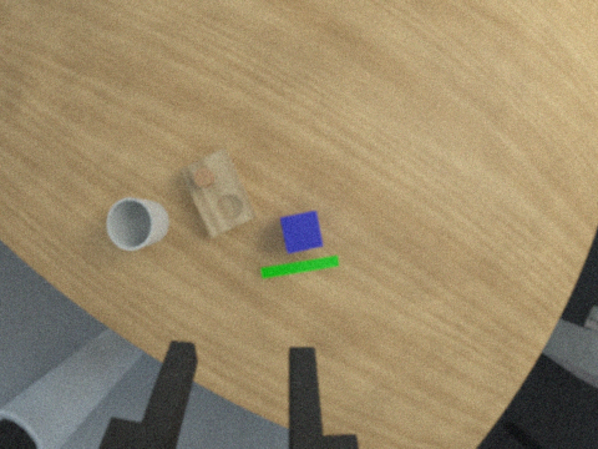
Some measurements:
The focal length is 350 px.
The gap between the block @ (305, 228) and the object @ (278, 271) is 1.2 cm.
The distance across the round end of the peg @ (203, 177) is 1.5 cm.
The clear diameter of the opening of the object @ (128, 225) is 3.8 cm.
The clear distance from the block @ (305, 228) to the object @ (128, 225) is 9.8 cm.
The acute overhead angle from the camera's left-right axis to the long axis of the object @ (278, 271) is 9 deg.
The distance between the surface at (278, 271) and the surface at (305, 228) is 5.0 cm.
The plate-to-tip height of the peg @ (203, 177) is 1.1 cm.
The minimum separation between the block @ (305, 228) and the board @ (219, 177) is 1.9 cm.
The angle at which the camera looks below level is 85 deg.
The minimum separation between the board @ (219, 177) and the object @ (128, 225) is 3.0 cm.
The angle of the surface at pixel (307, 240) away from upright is 90 deg.
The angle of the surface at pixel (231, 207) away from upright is 90 deg.
